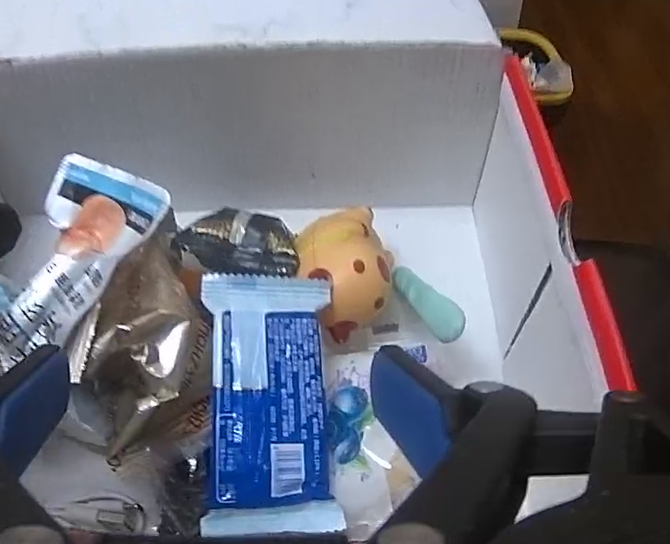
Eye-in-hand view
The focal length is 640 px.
the point at (492, 82) observed depth	0.297 m.
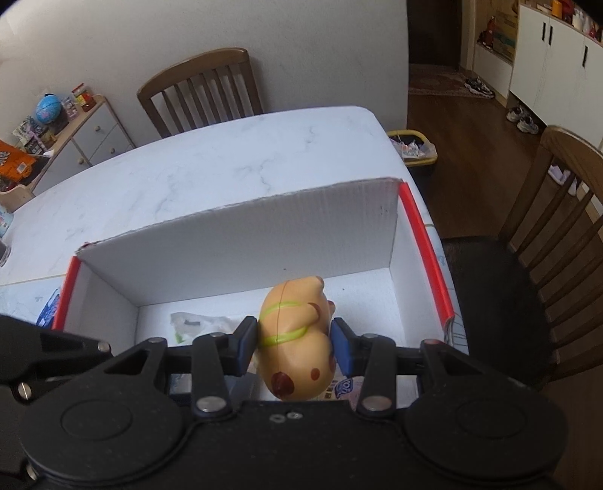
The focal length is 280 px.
the point at (355, 97) observed depth	0.999 m.
